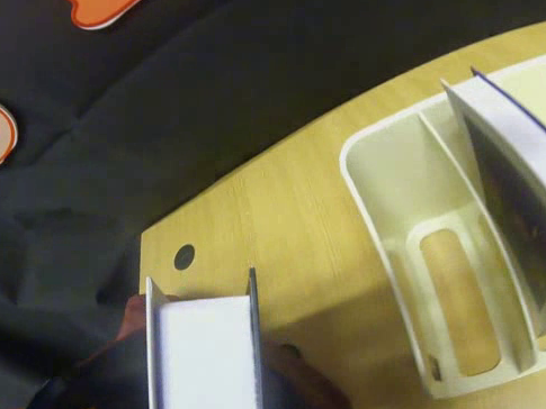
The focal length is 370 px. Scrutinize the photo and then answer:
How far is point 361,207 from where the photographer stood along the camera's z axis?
28.6cm

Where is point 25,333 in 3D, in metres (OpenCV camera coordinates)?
(-0.529, 0.293, 0.596)

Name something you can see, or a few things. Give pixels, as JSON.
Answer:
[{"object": "dark cover", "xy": [539, 198]}]

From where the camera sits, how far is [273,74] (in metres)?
0.48

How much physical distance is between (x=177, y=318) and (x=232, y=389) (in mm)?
34

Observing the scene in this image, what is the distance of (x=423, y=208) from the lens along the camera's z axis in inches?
15.30

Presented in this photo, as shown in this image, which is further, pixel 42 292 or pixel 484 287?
pixel 42 292

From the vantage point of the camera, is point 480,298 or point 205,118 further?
point 205,118

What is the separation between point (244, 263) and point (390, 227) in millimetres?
277

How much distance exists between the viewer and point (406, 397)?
328 millimetres

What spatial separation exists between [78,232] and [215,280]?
352 millimetres

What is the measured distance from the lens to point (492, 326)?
1.020 feet

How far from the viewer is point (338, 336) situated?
1.372 feet

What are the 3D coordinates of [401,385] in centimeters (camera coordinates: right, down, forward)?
(15.5, 21.4, 33.9)

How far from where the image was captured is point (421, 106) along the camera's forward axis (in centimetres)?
27.9

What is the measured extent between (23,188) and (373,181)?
1.924ft

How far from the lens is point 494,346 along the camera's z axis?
0.980 feet
